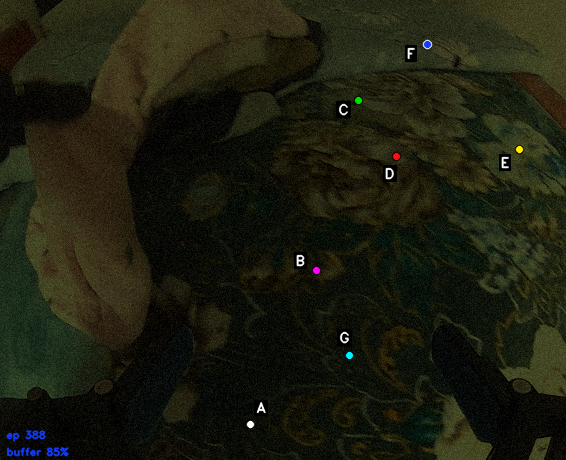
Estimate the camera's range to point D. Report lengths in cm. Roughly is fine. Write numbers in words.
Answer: thirty-three centimetres
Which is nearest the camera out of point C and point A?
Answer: point A
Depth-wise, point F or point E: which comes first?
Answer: point E
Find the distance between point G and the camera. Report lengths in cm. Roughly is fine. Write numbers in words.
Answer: twenty-one centimetres
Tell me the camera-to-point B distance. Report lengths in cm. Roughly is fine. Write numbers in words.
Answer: twenty-six centimetres
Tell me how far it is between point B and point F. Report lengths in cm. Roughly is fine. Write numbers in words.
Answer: fifty-two centimetres
